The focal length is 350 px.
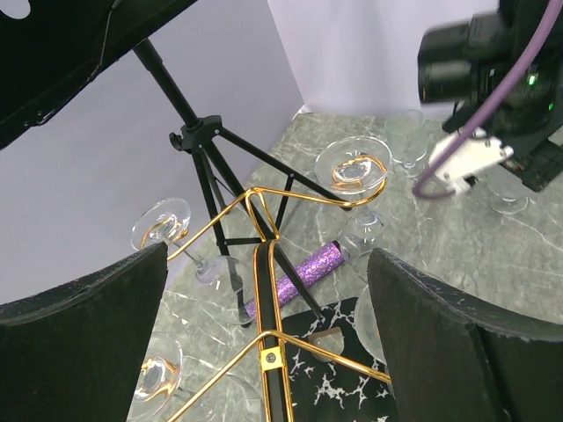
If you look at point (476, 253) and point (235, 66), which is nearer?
point (476, 253)

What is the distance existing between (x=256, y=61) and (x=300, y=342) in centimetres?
69.7

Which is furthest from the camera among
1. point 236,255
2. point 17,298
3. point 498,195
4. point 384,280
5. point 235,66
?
point 235,66

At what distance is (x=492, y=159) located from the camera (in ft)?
1.21

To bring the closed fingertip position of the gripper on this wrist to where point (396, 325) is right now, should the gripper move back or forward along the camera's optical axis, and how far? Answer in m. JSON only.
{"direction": "back", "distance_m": 0.038}

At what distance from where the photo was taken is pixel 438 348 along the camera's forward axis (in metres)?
0.08

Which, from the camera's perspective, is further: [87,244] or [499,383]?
[87,244]

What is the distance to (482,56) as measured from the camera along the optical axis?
11.77 inches

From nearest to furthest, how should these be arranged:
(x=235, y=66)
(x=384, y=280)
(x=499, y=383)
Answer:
(x=499, y=383)
(x=384, y=280)
(x=235, y=66)

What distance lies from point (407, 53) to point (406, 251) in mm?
414

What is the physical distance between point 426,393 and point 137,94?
24.46 inches

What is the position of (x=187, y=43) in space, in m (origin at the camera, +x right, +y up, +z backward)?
(-0.173, 0.317, -0.637)

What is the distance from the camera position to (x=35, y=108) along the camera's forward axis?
0.29 meters

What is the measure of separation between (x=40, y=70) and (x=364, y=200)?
29.9cm

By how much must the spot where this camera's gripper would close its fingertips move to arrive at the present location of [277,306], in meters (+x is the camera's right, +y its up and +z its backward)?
(0.004, -0.057, -0.125)

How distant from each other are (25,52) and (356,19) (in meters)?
0.61

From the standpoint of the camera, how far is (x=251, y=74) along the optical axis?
2.555 ft

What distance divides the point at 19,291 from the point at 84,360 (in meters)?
0.55

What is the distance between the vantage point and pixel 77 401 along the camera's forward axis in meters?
0.09

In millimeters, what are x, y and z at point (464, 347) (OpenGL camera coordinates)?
(38, -28, -71)

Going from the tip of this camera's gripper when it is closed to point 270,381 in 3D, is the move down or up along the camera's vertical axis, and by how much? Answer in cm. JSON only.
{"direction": "down", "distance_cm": 10.0}

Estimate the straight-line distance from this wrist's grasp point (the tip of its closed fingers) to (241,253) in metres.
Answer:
0.55

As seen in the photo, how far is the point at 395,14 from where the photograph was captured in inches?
25.61

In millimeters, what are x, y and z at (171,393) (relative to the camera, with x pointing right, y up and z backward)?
(-81, -135, -256)

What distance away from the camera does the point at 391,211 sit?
62.6 centimetres

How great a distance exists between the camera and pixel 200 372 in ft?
1.84

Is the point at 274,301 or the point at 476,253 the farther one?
the point at 476,253
